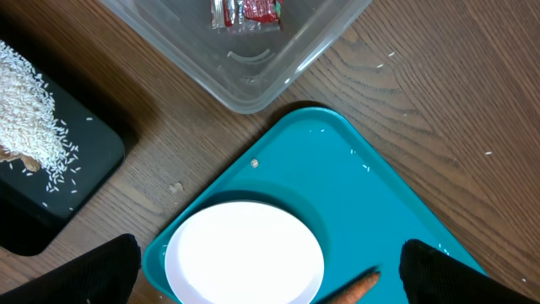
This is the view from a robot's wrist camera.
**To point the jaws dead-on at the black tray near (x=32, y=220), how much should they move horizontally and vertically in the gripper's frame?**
0.272 meters left; 0.134 meters down.

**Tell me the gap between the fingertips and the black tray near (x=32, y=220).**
Approximately 0.349 meters.

